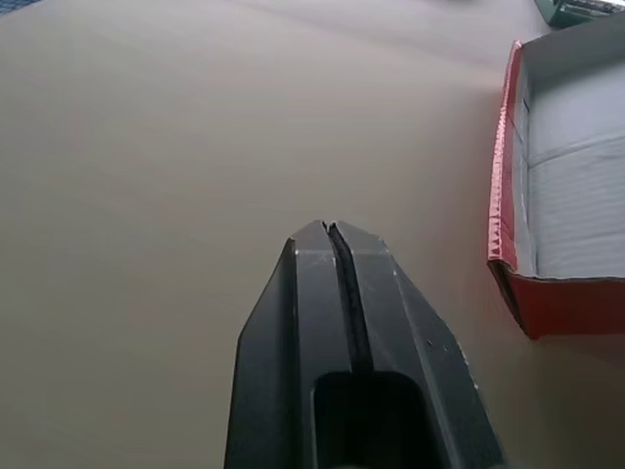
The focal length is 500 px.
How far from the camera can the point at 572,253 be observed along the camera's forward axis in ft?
0.71

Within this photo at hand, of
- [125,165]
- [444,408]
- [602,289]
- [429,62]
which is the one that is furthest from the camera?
[429,62]

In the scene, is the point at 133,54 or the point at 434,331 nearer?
the point at 434,331

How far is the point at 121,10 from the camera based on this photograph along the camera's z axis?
13.98 inches

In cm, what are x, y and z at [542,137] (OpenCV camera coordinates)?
(13.2, -5.6, 28.9)

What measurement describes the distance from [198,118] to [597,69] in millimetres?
255

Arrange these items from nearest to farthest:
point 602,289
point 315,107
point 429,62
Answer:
point 602,289 → point 315,107 → point 429,62

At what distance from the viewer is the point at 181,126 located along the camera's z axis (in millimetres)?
249

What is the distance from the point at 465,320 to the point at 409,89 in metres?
0.20

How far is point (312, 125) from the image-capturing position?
0.897 feet

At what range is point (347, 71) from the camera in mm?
338

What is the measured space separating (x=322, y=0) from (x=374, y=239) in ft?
1.39

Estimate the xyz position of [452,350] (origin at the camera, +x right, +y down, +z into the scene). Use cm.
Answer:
(1.9, 1.6, 6.8)

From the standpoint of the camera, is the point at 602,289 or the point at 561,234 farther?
the point at 561,234

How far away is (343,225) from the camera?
9.4 cm

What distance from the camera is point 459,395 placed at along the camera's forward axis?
6.3cm

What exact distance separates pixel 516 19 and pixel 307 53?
28.6 centimetres

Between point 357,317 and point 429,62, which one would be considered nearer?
point 357,317

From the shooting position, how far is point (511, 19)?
509mm

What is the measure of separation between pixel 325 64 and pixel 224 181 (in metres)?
0.16

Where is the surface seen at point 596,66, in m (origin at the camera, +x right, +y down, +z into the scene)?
(0.184, -0.110, 0.325)

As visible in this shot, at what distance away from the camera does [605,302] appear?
153 millimetres
